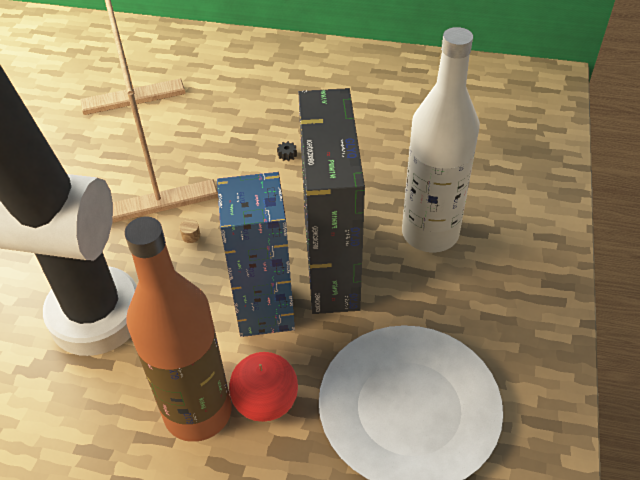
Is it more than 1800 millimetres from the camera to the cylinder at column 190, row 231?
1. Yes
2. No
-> 2.
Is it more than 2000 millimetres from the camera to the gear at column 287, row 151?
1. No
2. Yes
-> 1.
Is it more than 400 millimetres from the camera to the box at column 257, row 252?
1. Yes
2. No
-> 1.
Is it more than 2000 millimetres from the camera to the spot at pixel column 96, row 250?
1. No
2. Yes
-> 1.
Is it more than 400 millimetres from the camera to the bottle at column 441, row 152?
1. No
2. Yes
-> 2.
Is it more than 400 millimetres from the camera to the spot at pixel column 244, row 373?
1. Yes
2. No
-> 1.
